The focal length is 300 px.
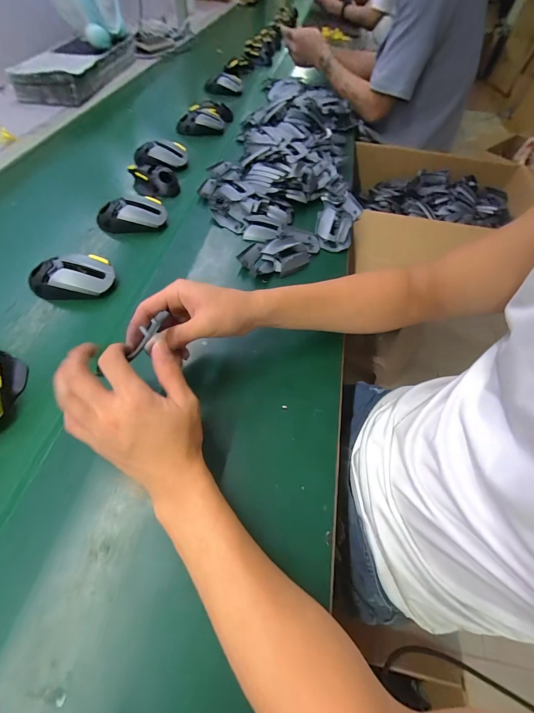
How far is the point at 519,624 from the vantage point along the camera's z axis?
0.272 meters

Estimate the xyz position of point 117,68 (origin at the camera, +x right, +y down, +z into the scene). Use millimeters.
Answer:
(-460, -886, 913)

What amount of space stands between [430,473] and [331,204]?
507 mm

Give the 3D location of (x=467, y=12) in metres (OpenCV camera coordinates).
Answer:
(0.485, -0.833, 0.719)

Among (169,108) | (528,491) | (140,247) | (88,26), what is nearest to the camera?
(528,491)

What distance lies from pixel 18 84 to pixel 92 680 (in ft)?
3.732

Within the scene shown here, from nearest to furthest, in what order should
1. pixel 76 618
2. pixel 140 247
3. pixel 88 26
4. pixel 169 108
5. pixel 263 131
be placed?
1. pixel 76 618
2. pixel 140 247
3. pixel 263 131
4. pixel 88 26
5. pixel 169 108

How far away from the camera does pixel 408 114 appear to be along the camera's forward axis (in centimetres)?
84.1

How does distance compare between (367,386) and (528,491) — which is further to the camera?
(367,386)

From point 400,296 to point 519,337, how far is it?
5.88 inches

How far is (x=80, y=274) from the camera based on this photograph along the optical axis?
41.3cm

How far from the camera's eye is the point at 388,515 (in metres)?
0.348

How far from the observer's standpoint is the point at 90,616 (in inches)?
9.50

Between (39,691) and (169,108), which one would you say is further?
(169,108)

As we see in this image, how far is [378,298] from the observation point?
1.209ft

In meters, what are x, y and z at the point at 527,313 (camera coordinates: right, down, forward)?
(0.203, -0.033, 0.231)

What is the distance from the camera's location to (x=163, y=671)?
23.2 centimetres

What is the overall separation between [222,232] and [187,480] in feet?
1.422

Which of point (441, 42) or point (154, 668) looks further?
point (441, 42)

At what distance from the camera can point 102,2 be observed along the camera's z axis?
0.759 m

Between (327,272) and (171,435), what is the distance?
39.2 centimetres

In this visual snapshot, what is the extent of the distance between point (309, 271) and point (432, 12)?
2.339 ft

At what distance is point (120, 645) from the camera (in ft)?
0.775
